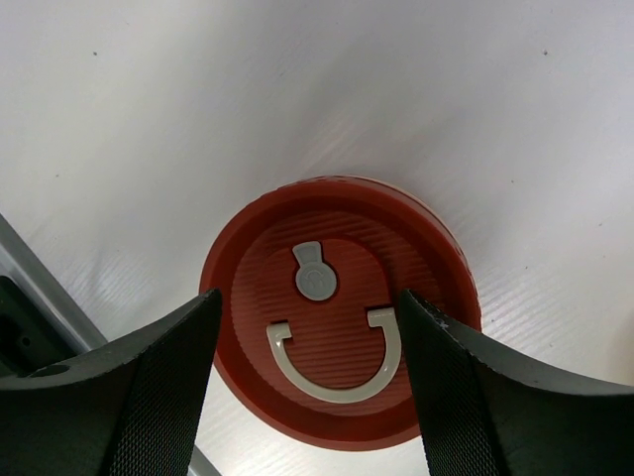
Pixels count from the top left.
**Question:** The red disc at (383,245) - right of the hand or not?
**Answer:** yes

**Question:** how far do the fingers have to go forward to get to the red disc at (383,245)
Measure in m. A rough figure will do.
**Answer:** approx. 0.02 m

